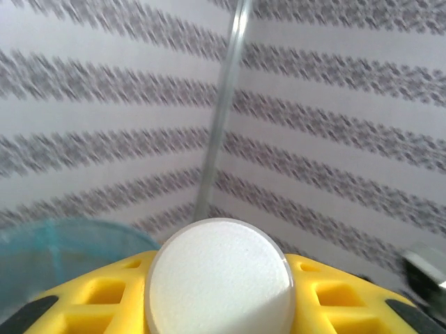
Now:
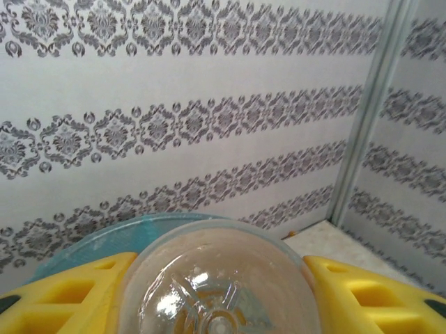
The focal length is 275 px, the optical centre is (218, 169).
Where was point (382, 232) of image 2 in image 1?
hidden
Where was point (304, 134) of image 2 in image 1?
[166, 162]
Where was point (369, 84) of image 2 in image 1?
[212, 126]
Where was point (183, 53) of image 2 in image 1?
[63, 99]
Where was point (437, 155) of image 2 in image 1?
[255, 176]
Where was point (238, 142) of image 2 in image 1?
[112, 168]
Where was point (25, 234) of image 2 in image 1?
out of view
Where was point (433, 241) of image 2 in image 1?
hidden
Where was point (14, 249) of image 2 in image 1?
out of view
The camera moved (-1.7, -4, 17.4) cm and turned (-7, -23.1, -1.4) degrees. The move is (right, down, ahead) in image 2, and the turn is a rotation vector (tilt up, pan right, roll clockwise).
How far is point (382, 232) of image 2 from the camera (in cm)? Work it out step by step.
Same point in image 1: hidden, so can't triangulate
Estimated depth ~ 70.5 cm
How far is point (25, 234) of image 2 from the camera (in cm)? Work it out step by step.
Same point in image 1: out of view, so can't triangulate
Estimated depth ~ 35.8 cm
